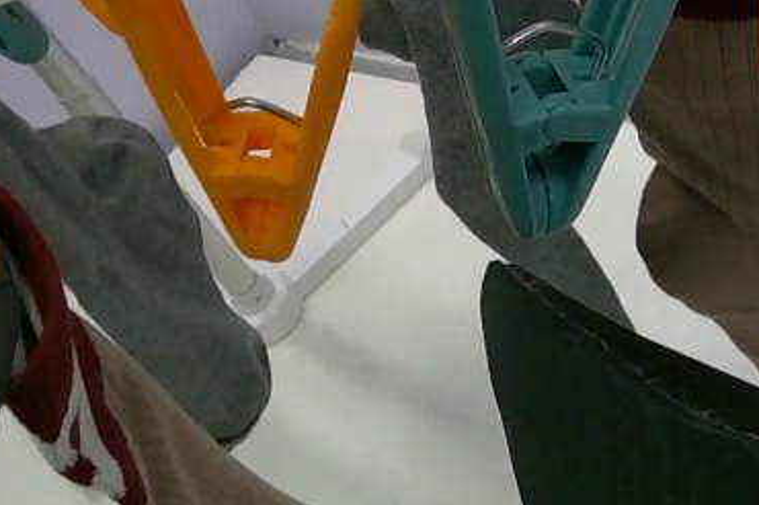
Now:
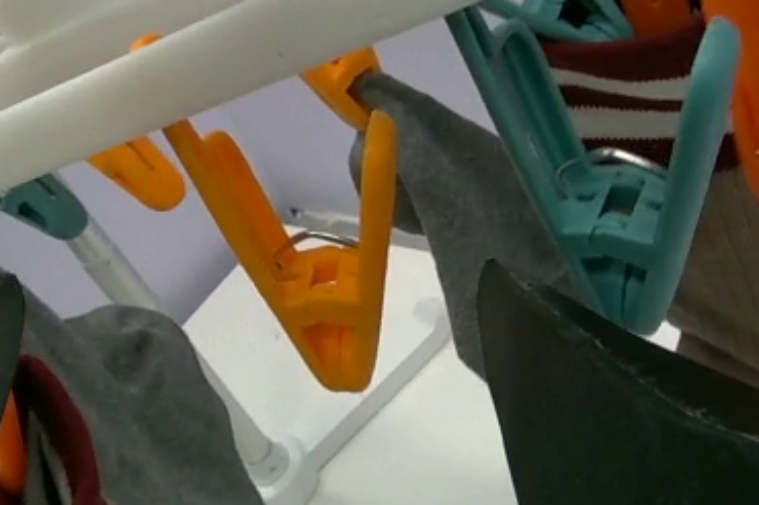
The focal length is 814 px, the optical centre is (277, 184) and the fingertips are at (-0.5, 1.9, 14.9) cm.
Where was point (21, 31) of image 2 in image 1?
out of view
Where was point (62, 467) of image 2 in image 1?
[31, 293]
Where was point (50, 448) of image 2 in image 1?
[19, 276]
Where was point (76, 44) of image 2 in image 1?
out of view
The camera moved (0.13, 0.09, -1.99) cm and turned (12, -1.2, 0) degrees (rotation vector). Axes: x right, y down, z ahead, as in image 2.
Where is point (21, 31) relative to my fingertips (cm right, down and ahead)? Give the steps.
Same point in image 1: out of view, so can't triangulate
Depth by eye ≈ 18.5 cm
Right of the camera = (x - centre x) * depth / focal length = (21 - 277) * 18.5 / 814 = -5.8 cm
Down from the camera = (y - centre y) * depth / focal length = (31 - 184) * 18.5 / 814 = -3.5 cm
From the fingertips = (right, down, depth) - fingertips = (-5.8, -3.5, 18.5) - (-0.5, 1.9, 14.9) = (-5.3, -5.4, 3.6) cm
Would closing now pinch that exact spot? no
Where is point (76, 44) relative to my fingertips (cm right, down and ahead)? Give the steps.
Same point in image 1: out of view, so can't triangulate
Depth by eye ≈ 17.8 cm
Right of the camera = (x - centre x) * depth / focal length = (76 - 277) * 17.8 / 814 = -4.4 cm
Down from the camera = (y - centre y) * depth / focal length = (44 - 184) * 17.8 / 814 = -3.1 cm
From the fingertips = (right, down, depth) - fingertips = (-4.4, -3.1, 17.8) - (-0.5, 1.9, 14.9) = (-3.9, -5.0, 2.9) cm
Would closing now pinch that exact spot? no
